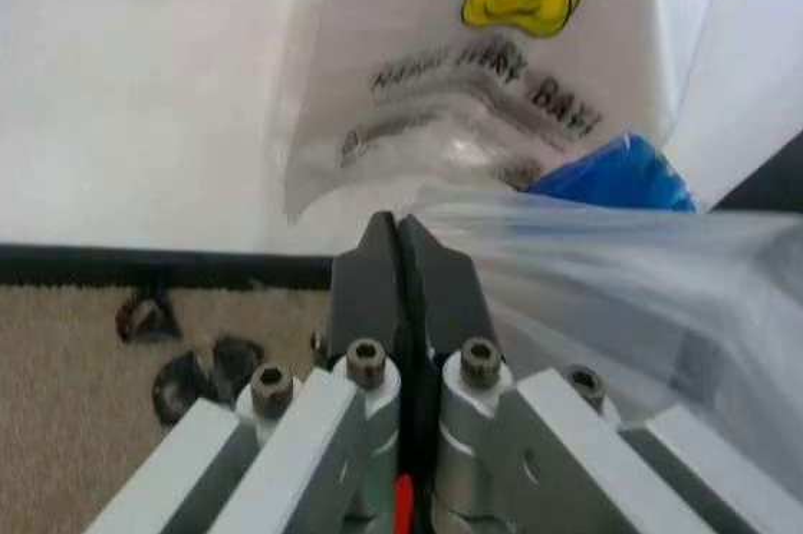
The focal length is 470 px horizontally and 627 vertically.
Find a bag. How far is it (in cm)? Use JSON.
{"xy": [489, 35], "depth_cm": 37.4}
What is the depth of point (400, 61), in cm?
33.3
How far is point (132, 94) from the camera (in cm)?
35.5
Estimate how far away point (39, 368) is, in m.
0.453
